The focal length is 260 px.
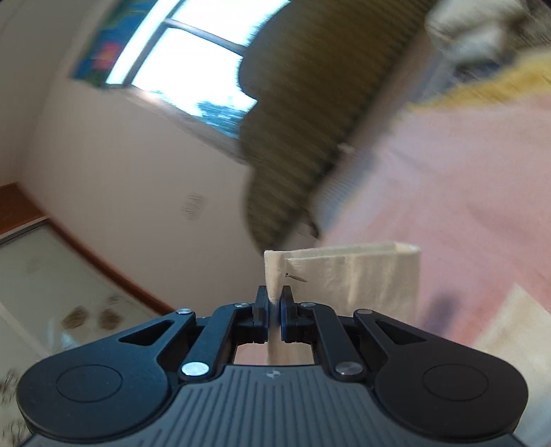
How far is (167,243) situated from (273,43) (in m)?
1.380

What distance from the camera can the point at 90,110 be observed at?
136.9cm

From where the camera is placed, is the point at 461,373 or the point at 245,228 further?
the point at 245,228

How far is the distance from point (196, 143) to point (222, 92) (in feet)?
1.116

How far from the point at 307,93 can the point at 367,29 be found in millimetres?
527

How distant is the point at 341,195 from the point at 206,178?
0.861 meters

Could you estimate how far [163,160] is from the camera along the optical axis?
148.0cm

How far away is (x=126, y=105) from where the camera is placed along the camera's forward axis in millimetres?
1376

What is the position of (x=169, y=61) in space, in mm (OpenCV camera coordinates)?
(-682, -1059, 1355)

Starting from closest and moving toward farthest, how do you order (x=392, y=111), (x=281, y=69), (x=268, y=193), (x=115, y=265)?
(x=392, y=111)
(x=281, y=69)
(x=268, y=193)
(x=115, y=265)

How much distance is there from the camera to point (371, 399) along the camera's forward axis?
44 millimetres

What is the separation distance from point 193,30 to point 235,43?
0.306m

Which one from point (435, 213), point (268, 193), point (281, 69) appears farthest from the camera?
point (268, 193)

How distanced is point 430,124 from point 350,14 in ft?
3.500

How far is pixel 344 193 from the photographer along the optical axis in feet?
3.143

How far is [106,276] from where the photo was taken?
5.311 ft

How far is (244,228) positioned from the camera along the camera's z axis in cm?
157.3

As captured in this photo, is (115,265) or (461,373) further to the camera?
(115,265)

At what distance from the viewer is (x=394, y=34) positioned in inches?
41.28

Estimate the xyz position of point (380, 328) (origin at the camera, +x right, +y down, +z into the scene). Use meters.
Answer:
(0.034, 0.034, 0.075)

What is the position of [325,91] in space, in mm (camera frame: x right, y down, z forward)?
(258, -689, 1226)

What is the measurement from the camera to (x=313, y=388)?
0.163 ft
